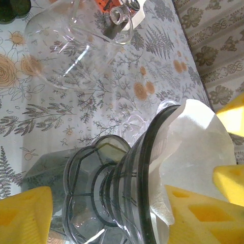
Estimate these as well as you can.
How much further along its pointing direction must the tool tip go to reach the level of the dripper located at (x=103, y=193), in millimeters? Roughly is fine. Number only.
42
